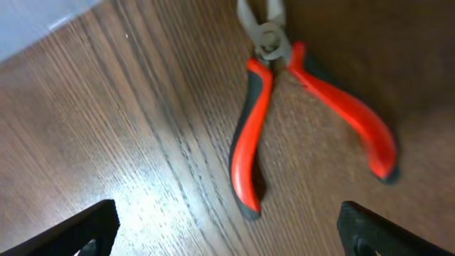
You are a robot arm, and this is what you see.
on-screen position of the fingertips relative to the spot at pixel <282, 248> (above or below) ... above
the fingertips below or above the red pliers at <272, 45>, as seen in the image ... below
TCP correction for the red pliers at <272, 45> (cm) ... 2 to the right, then 6 up
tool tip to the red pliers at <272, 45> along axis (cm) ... 3
